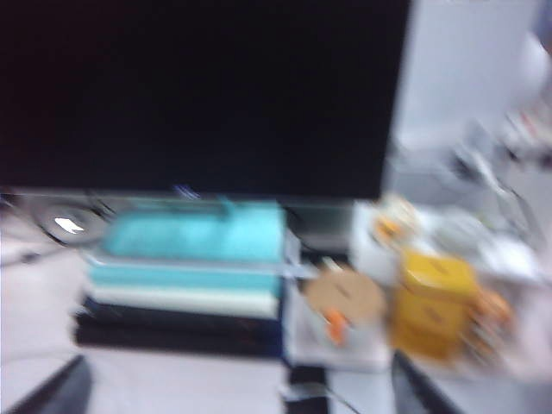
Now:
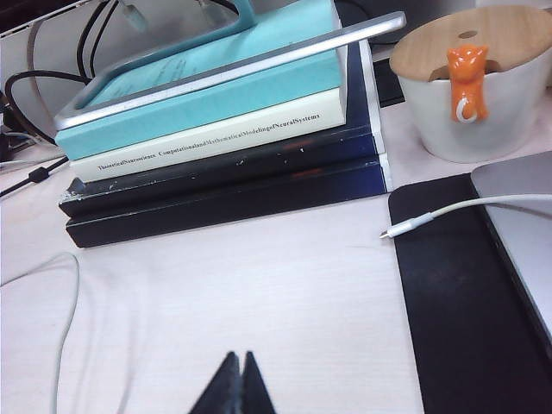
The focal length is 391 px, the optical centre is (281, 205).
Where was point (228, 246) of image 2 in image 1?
[186, 374]
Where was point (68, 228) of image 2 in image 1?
[73, 330]
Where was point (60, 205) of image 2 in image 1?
[77, 317]
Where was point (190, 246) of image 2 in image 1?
[160, 367]
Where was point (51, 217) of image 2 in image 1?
[45, 307]
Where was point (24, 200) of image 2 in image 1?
[17, 279]
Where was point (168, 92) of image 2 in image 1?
[173, 266]
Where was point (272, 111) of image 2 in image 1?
[235, 298]
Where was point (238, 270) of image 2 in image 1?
[191, 394]
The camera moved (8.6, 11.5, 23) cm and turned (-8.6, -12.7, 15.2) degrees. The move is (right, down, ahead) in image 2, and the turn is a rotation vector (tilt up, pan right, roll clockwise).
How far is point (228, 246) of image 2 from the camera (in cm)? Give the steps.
Same point in image 1: (186, 374)
Lens distortion: small
Without the rotation = (186, 374) rotated by (8.6, 12.7, -15.2) degrees = (313, 313)
Parallax in x = 313 - 228 = 85 px
Pixels from centre = 313 - 281 = 32 px
Depth = (focal length · move right - pixels from centre · move ahead) / parallax = (391 · 8.6 - 32 · 23) / 85 = (3362.6 - 736) / 85 = 2626.6 / 85 = 30.9 cm
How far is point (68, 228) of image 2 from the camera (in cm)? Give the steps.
Same point in image 1: (73, 330)
Lens distortion: small
Without the rotation = (73, 330) rotated by (8.6, 12.7, -15.2) degrees = (206, 295)
Parallax in x = 206 - 68 = 138 px
Pixels from centre = 206 - 281 = -75 px
Depth = (focal length · move right - pixels from centre · move ahead) / parallax = (391 · 8.6 - (-75) · 23) / 138 = (3362.6 - (-1725)) / 138 = 5087.6 / 138 = 36.9 cm
